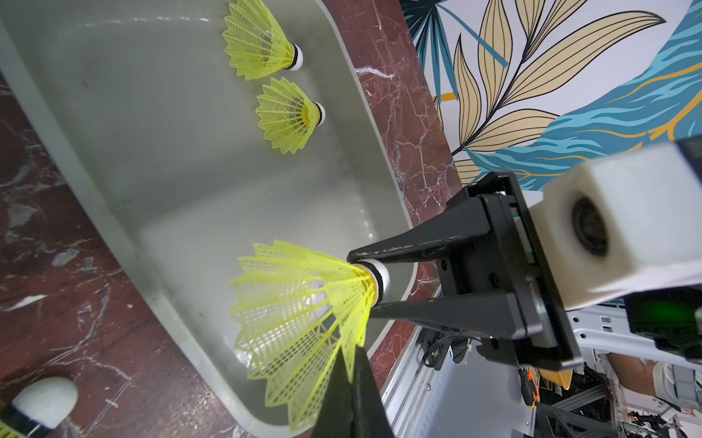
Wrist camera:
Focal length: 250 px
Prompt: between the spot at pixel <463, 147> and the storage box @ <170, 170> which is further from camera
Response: The spot at pixel <463, 147> lies farther out.

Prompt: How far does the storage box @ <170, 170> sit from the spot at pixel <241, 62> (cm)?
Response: I get 12.6 cm.

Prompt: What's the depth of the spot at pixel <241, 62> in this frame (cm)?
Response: Maybe 24.9 cm.

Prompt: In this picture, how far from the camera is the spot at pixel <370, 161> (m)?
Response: 0.316 m or so.

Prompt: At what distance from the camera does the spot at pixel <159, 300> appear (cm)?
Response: About 14.0 cm.

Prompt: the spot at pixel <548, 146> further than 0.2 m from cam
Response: Yes.

